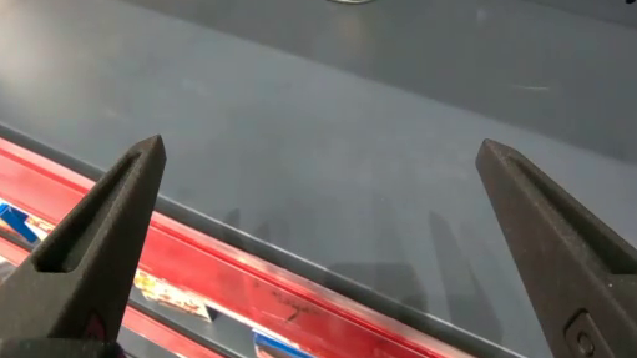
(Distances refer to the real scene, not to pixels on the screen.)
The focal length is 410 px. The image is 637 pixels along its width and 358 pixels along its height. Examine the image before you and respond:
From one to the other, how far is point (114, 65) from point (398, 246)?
241 millimetres

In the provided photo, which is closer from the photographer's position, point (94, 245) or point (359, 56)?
point (94, 245)

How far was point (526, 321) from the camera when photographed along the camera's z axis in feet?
0.72

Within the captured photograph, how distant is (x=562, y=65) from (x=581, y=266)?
31.8 centimetres

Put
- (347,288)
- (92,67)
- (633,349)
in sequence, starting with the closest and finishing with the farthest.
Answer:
(633,349) < (347,288) < (92,67)

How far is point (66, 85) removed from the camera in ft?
0.90

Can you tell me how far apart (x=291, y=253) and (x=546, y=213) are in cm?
14.7

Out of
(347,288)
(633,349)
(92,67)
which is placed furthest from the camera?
(92,67)

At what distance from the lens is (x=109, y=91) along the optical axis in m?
0.28

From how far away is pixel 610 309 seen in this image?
77mm

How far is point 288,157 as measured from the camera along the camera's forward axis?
26.0 cm

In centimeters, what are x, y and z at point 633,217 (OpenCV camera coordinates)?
(19.2, 2.3, 26.1)

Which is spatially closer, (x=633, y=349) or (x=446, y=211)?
(x=633, y=349)

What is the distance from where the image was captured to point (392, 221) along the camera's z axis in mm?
244

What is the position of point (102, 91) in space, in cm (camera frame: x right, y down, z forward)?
(-15.4, -6.2, 27.7)

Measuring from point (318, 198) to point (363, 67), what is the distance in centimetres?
12.7

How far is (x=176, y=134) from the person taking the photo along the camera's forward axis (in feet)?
0.86

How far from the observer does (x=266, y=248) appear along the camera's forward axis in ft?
0.73

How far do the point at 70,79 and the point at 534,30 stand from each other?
38.6 centimetres

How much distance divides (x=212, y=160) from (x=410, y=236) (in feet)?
0.42

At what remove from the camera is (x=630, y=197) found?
0.27m

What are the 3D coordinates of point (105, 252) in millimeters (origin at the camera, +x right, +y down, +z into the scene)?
(-44, 15, 82)

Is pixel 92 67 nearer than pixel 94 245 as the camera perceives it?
No
